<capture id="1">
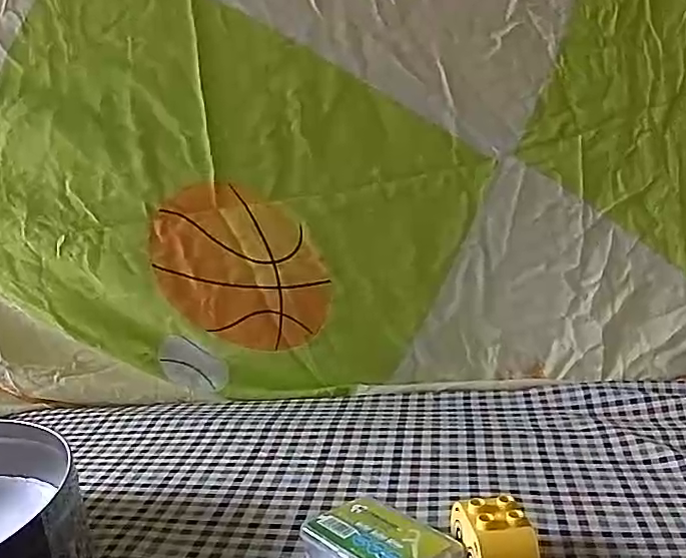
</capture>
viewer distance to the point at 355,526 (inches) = 12
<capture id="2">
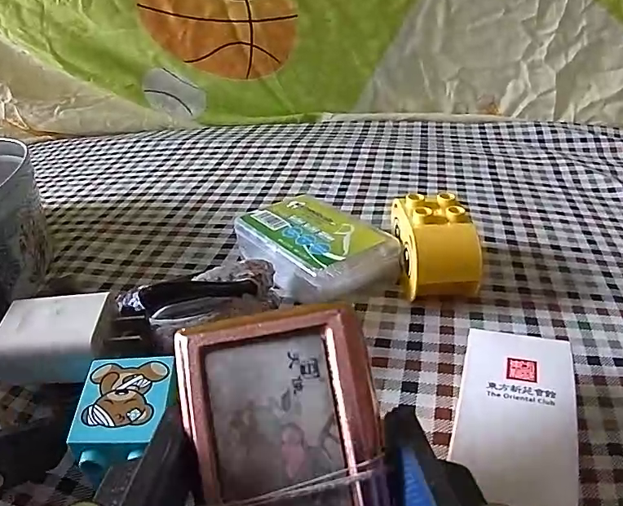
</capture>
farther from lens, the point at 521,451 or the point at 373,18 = point at 373,18
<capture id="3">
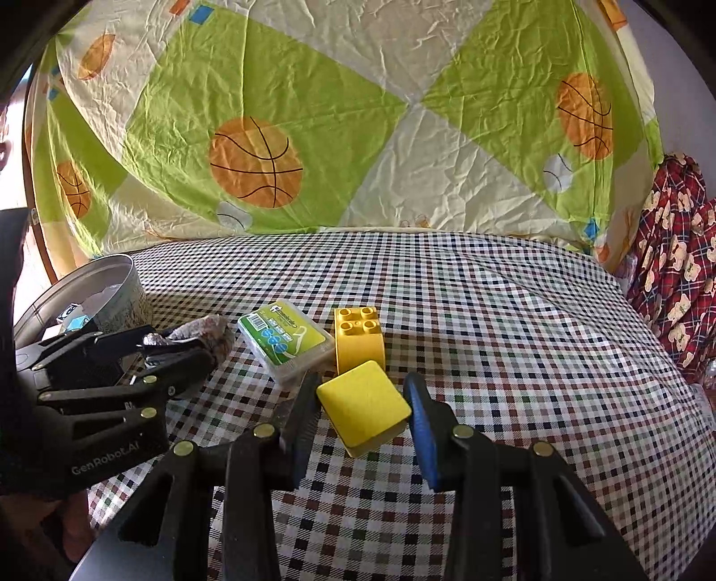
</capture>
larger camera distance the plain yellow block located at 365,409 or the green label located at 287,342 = green label
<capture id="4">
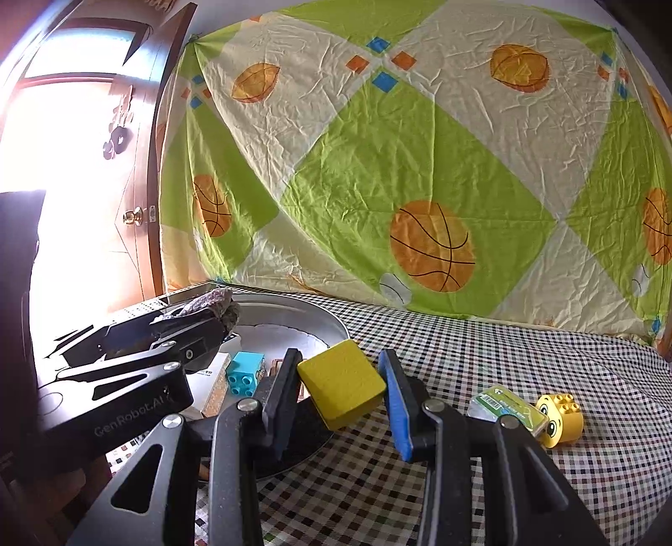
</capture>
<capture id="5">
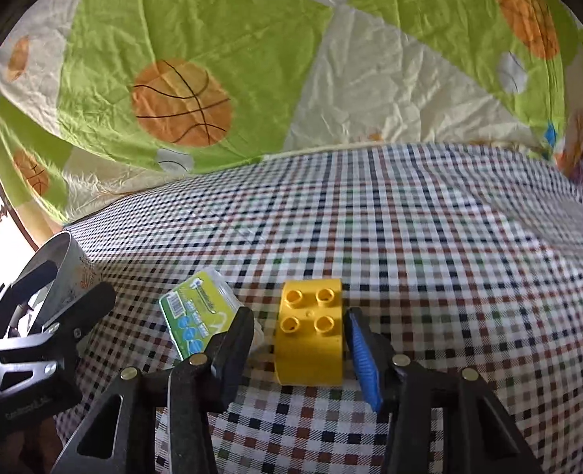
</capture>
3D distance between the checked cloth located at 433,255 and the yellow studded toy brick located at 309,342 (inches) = 5
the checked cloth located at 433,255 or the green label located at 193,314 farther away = checked cloth
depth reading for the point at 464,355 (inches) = 4
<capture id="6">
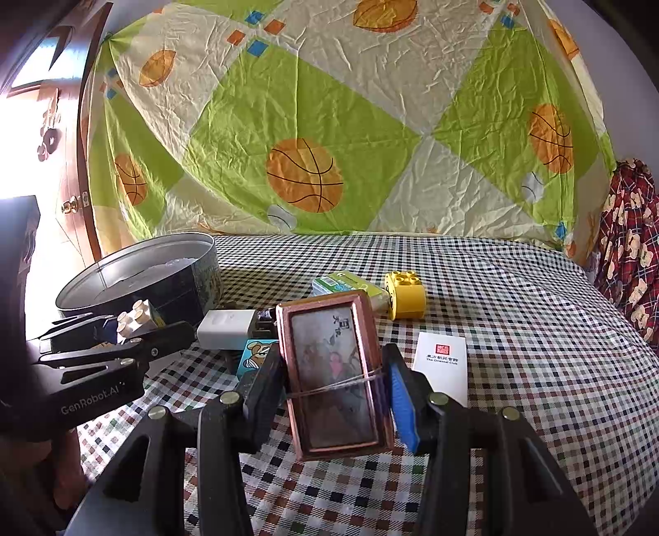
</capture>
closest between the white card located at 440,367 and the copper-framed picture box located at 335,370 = copper-framed picture box
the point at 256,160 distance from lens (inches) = 18
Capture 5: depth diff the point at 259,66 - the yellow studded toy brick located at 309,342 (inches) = 6
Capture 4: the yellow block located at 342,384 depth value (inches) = 4
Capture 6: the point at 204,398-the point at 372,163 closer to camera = point at 204,398
